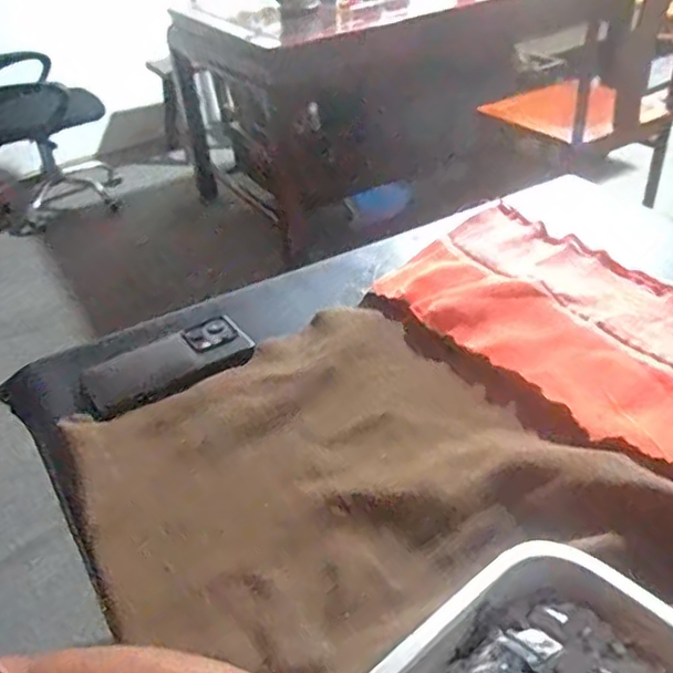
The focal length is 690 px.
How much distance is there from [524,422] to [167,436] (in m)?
0.304

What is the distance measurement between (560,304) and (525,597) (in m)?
0.350

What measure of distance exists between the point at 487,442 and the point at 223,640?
247 millimetres

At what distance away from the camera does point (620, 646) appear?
415mm

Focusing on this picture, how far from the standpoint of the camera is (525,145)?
7.285 ft

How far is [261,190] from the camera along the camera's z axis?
2421mm

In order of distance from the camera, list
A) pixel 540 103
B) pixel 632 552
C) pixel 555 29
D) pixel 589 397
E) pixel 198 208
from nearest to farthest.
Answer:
pixel 632 552 → pixel 589 397 → pixel 540 103 → pixel 555 29 → pixel 198 208

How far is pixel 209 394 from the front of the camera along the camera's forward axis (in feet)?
2.072

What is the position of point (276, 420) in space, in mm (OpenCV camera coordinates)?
(-53, 73, 603)

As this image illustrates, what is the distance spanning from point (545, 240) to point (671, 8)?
147.1cm

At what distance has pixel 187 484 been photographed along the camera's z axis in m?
0.559

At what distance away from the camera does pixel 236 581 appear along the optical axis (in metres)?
0.485

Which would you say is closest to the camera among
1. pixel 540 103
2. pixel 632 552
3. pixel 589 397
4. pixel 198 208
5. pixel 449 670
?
pixel 449 670

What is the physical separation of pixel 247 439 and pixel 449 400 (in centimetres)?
18.2

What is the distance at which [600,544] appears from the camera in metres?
0.471

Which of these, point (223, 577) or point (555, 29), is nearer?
point (223, 577)

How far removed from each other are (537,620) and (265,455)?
249mm

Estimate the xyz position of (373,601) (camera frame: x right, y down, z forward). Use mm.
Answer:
(25, 180, 466)

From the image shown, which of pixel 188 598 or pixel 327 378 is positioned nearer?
pixel 188 598

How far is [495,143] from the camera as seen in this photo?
7.387ft

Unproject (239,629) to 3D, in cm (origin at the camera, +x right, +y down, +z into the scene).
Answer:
(-6.4, 19.4, 45.5)

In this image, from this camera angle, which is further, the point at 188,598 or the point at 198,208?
the point at 198,208

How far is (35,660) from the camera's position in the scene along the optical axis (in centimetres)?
38.1
